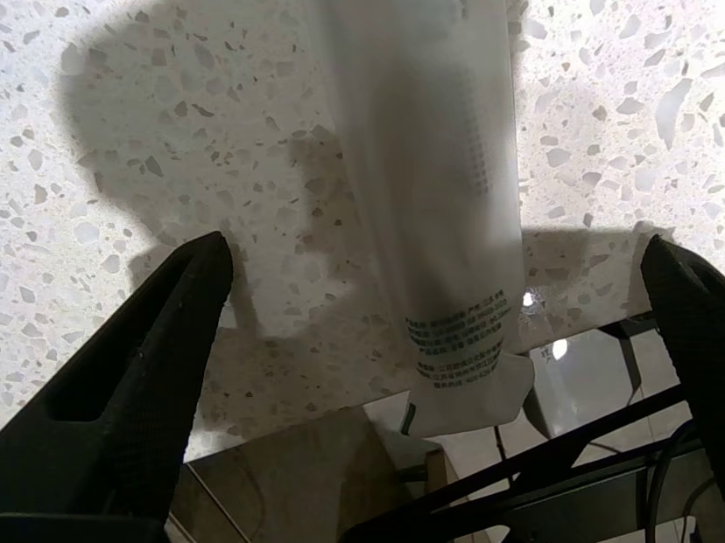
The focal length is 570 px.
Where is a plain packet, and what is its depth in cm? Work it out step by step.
Pixel: (425, 183)
Edges: (357, 201), (517, 187)
Span in pixels = sqrt((517 - 357)**2 + (201 - 187)**2) = 161 px
Physical span ~ 3.3 cm
Distance = focal length * physical span / span in pixels = 570 * 3.3 / 161 = 11.7 cm
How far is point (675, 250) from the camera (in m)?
0.122
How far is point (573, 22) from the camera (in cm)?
11.0
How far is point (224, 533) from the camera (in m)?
0.626
